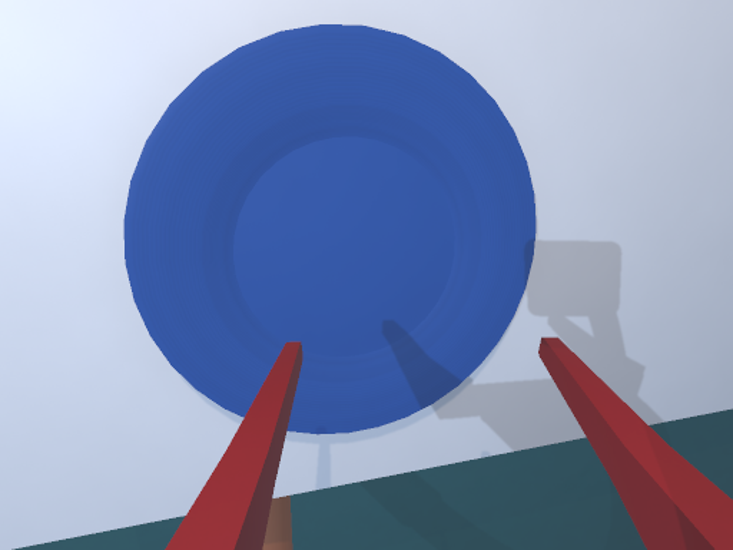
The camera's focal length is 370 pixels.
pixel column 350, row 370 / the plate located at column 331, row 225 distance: 3.5 inches.
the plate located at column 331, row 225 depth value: 8.1 inches.
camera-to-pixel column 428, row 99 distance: 7.5 inches.
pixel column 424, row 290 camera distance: 9.1 inches.
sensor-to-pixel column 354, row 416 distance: 9.2 inches.
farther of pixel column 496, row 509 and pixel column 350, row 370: Pixel column 496, row 509.
